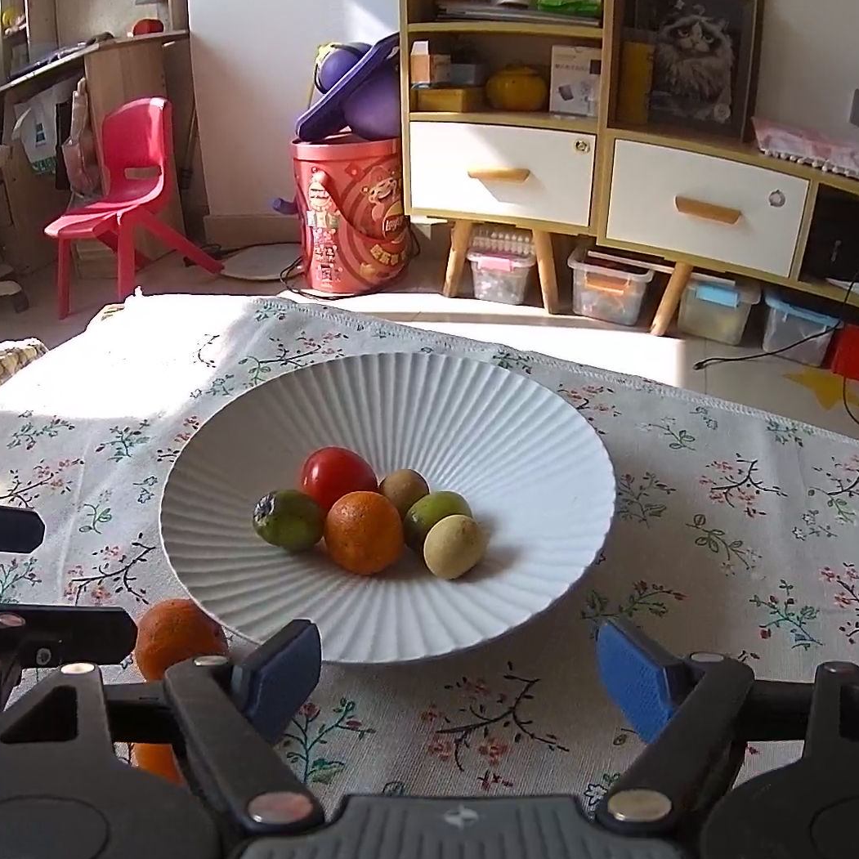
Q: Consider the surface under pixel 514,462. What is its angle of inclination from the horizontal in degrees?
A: 27
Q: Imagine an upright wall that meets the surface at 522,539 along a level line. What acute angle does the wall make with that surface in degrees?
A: 60
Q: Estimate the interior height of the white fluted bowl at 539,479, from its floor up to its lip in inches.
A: 1.3
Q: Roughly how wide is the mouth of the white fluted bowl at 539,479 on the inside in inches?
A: 7.7
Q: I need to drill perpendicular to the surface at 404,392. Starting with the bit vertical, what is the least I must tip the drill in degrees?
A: 27
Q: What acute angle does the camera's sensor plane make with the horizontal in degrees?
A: 54
